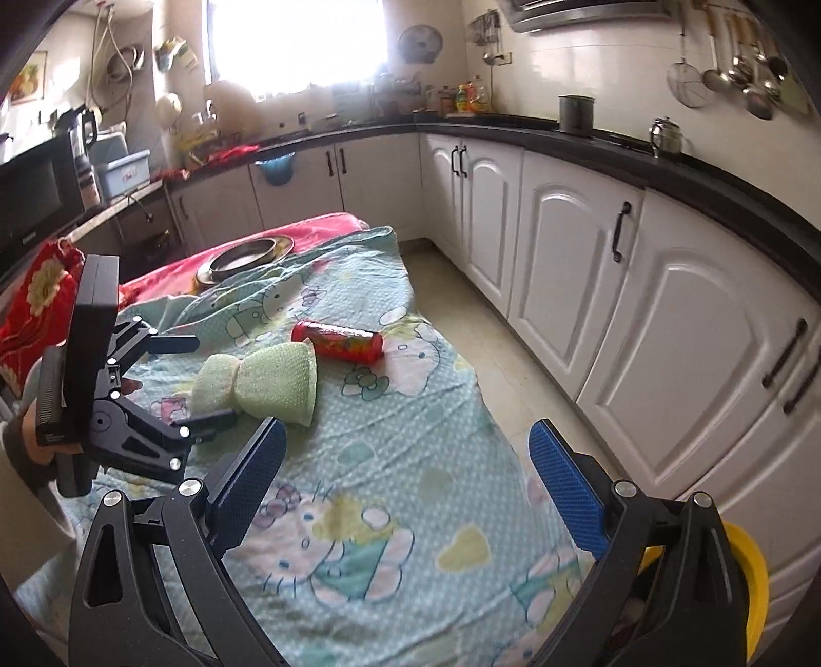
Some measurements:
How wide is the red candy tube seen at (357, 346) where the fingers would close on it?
The red candy tube seen at (357, 346): about 3.1 centimeters.
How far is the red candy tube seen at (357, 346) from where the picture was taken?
I'd say 29.0 centimeters.
